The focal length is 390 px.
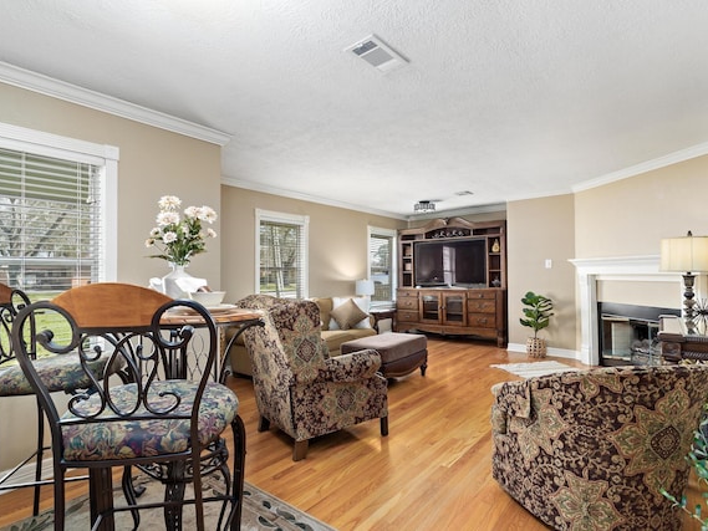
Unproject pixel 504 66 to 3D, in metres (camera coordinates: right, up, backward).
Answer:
(0.84, 1.12, -2.21)

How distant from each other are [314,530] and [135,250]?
207 cm

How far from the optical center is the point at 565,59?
2.13m

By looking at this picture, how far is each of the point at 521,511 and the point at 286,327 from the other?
1.53 metres

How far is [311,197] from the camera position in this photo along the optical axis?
5.69 metres

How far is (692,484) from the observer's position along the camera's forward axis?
216 cm

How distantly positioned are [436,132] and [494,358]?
3.35 m

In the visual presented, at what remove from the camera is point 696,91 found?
2.53m

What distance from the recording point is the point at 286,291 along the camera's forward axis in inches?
217

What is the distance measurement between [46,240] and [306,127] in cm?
192

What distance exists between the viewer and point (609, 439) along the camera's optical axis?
5.18 feet

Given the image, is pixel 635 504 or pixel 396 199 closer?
pixel 635 504

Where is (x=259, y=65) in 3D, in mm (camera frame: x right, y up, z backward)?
(-527, 1115, -2176)

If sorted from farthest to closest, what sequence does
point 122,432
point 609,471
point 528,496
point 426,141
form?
point 426,141
point 528,496
point 609,471
point 122,432

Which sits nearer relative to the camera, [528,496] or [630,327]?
[528,496]

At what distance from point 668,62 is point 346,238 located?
15.3 feet

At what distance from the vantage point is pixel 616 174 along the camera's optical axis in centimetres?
447

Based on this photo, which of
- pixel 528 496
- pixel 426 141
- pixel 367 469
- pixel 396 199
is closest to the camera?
pixel 528 496

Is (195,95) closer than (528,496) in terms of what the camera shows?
No

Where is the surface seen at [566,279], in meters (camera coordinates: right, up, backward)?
(2.90, -0.19, -5.39)

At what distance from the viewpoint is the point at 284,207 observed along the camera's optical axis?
540 cm

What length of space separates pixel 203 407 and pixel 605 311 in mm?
5177

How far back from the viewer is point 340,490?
213 cm
